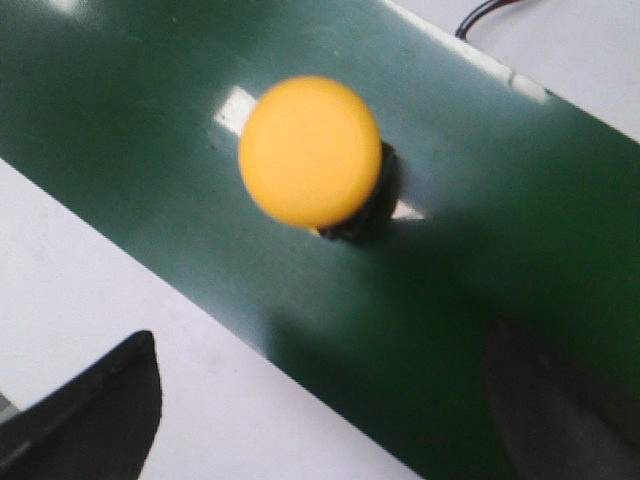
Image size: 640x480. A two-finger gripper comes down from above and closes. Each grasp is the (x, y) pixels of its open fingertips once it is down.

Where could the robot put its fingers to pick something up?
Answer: [[270, 246], [389, 82]]

